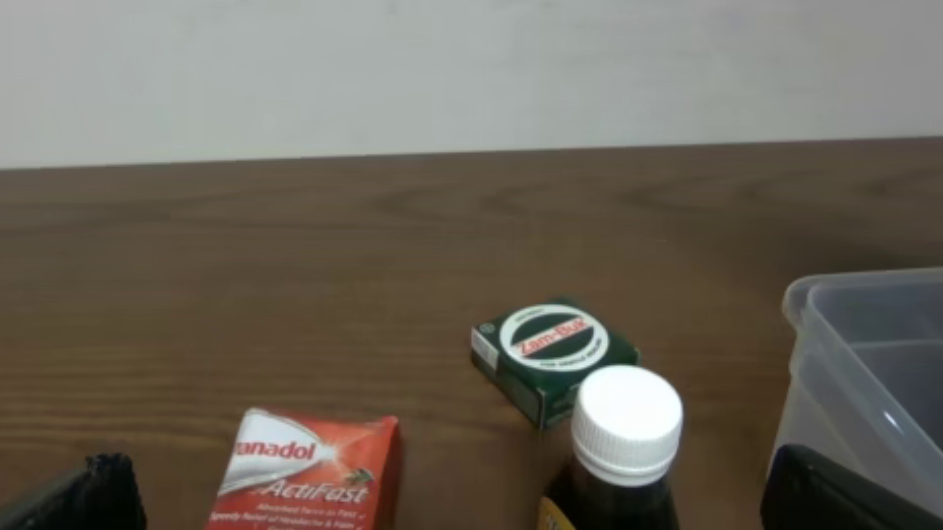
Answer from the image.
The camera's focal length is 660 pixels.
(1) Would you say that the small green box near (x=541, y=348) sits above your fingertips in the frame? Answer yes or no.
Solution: Yes.
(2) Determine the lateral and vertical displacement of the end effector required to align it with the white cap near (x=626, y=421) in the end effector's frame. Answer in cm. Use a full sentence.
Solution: The gripper should go 5.3 cm to the right and 5.0 cm down.
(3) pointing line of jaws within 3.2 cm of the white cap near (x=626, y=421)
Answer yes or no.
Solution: no
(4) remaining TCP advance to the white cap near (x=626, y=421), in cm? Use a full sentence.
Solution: Along where the gripper points, the separation between its tips and the white cap near (x=626, y=421) is 7.2 cm.
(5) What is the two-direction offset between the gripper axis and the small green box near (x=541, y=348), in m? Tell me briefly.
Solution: It's 0.055 m to the right and 0.123 m down.
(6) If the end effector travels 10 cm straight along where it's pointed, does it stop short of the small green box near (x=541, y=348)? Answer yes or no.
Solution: yes
